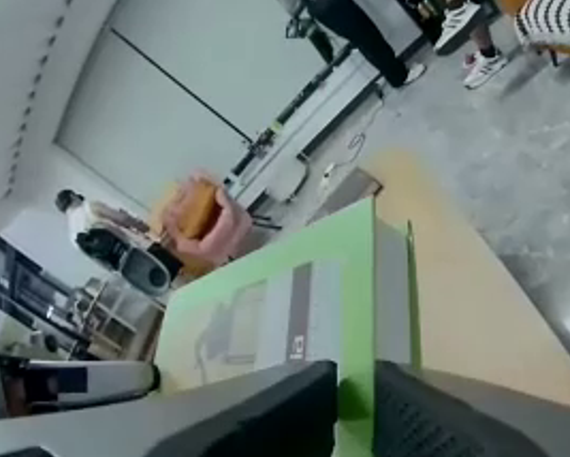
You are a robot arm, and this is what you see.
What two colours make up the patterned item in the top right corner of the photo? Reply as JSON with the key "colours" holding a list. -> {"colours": ["black", "white"]}
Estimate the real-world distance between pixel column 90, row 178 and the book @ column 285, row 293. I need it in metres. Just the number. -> 4.83
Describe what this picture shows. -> A tilted wrist-camera view shows dark gripper fingers at a green-edged, book-like object over a light wooden surface, with people, a chair and a grey floor in the room behind.
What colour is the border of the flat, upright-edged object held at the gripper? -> Light green
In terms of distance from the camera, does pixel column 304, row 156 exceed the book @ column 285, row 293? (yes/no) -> yes
